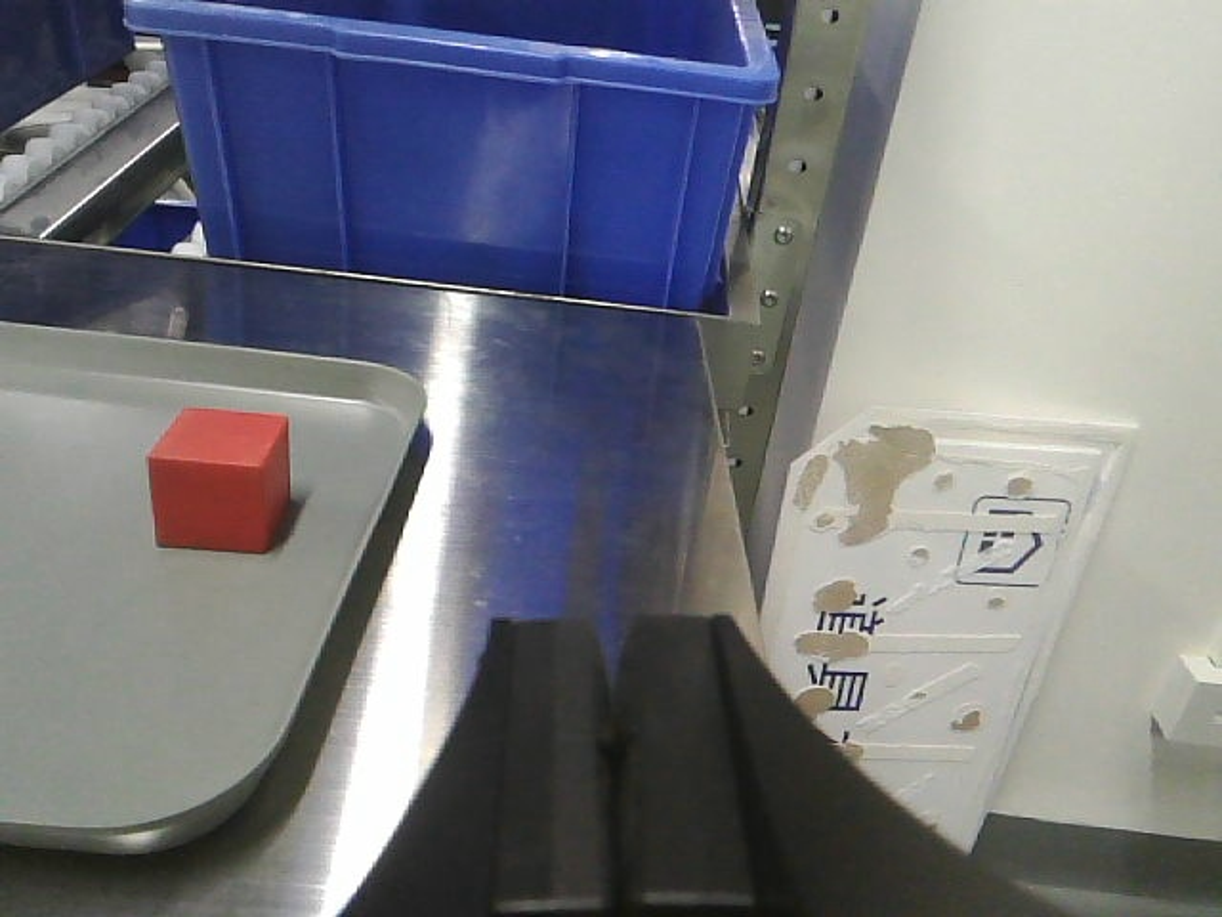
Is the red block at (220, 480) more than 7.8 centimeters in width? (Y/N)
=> N
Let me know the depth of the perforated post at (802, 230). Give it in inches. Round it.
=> Somewhere near 27 inches.
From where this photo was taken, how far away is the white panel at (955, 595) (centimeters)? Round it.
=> Its depth is about 93 centimeters.
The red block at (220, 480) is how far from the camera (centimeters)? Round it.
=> Depth: 30 centimeters.
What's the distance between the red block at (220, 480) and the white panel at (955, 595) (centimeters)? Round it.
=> I get 79 centimeters.
